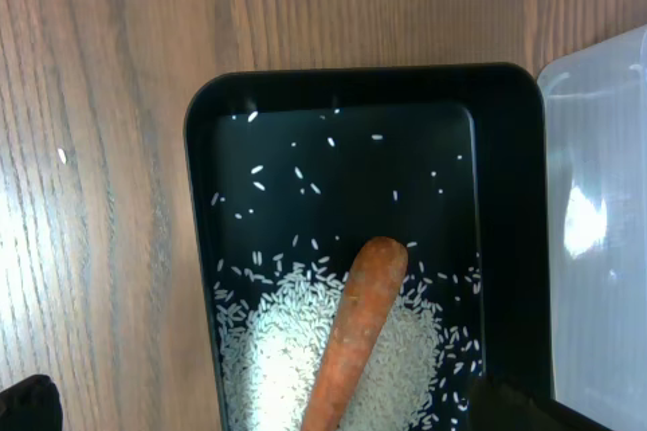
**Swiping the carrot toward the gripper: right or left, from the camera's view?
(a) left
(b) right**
a

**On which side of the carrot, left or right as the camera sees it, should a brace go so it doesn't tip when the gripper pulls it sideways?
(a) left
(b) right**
a

